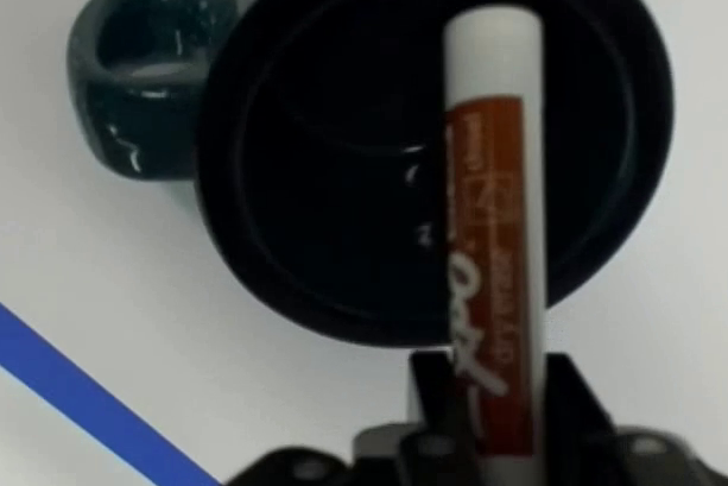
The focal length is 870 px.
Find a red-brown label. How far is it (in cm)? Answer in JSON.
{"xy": [495, 241], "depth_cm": 15.1}
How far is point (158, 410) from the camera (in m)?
0.36
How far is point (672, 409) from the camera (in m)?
0.37
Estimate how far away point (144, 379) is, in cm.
35.0
